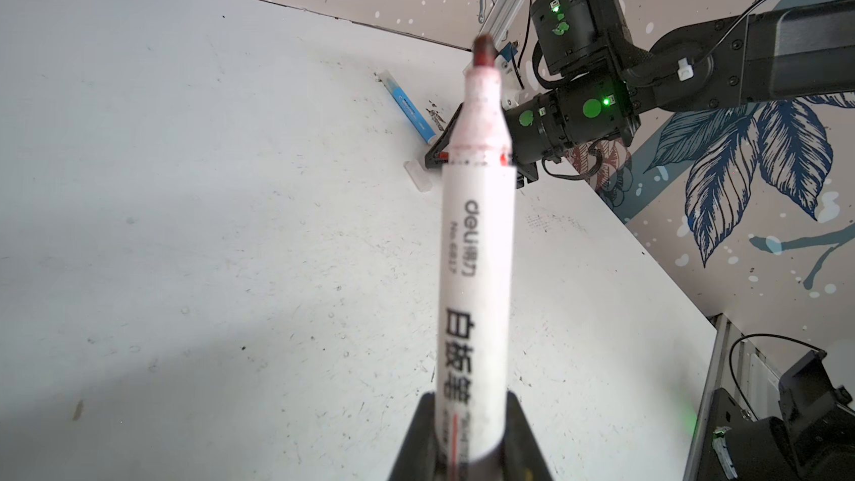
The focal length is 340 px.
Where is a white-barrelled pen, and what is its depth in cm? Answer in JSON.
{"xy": [476, 173], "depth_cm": 6.4}
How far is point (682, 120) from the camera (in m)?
0.599
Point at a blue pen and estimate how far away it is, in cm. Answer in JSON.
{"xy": [385, 78], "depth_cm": 49.1}
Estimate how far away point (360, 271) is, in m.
0.284
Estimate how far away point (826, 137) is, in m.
0.483
